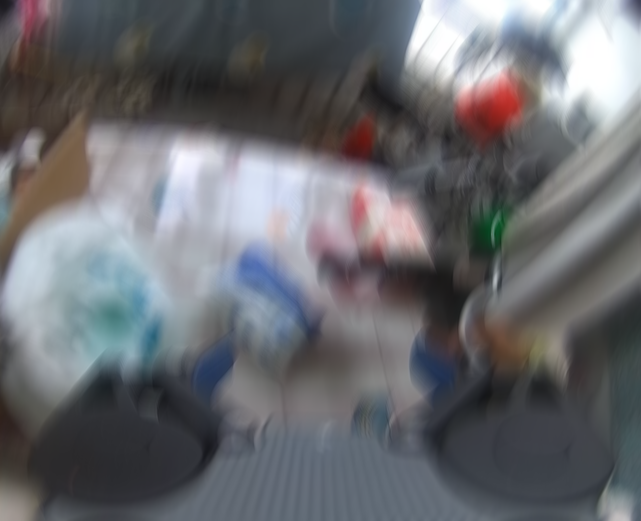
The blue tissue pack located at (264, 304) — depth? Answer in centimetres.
roughly 30.8 cm

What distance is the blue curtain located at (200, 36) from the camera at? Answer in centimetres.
roughly 93.5 cm

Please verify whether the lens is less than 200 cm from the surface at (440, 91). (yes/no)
yes

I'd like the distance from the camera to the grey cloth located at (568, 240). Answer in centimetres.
roughly 72.1 cm

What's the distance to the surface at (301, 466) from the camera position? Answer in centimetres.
roughly 4.9 cm

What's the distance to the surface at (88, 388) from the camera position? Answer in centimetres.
roughly 6.6 cm

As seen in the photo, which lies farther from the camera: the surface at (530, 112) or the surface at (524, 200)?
the surface at (530, 112)

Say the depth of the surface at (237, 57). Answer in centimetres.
roughly 107.7 cm

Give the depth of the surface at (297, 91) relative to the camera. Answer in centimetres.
roughly 135.7 cm

